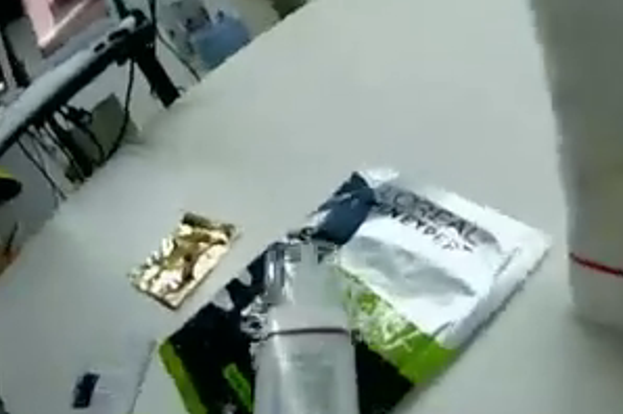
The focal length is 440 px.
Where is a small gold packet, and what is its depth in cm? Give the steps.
Location: (199, 243)
Edge pixels: (151, 295), (215, 222)
Size in pixels = √((215 − 151)² + (295 − 222)²) = 97 px
True size ≈ 6.2 cm
Distance from the camera = focal length × true size ÷ size in pixels = 440 × 6.2 ÷ 97 = 28.1 cm
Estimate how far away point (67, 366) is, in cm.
24.4
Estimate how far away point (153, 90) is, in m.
0.675
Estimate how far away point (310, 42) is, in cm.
49.2
